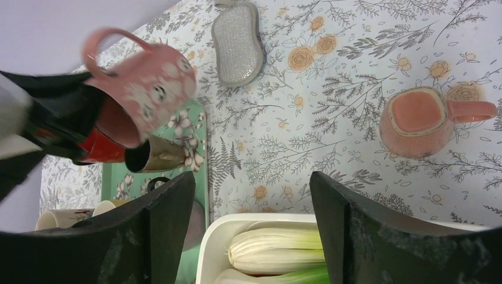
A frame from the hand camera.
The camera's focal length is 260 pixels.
Seen from the wrist camera, the pink-lined ghost mug @ (x=147, y=85) is offset from the fingertips by 116 mm to the left.
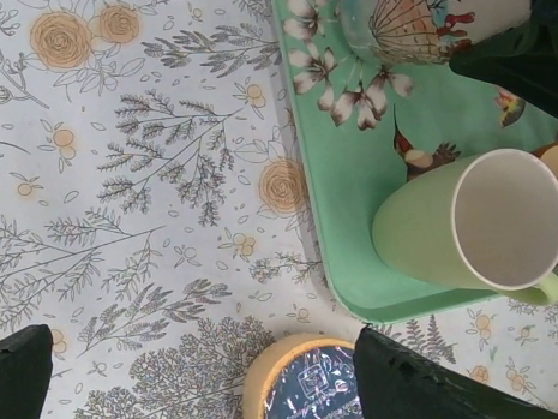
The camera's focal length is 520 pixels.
Seen from the wrist camera, the green tray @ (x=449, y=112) is offset from the fingertips by 193 mm to the right.
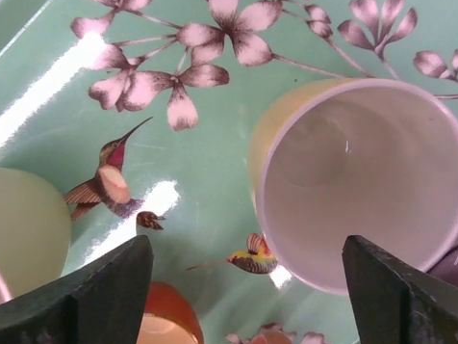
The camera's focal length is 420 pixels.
Seen from the wrist camera, the tray @ (x=0, y=110) is offset from the fingertips by 136 mm to the left.
